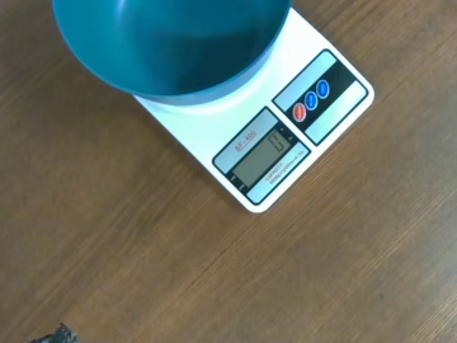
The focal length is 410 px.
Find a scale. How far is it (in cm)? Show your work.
Pixel: (255, 134)
Opposite edges: (197, 159), (320, 35)
Span in pixels = √((320 - 197)² + (159 - 35)²) = 175 px
Physical span ≈ 15.3 cm
Distance = focal length × physical span / span in pixels = 410 × 15.3 / 175 = 35.8 cm
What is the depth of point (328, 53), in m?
0.357
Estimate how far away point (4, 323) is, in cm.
36.5
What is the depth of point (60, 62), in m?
0.386
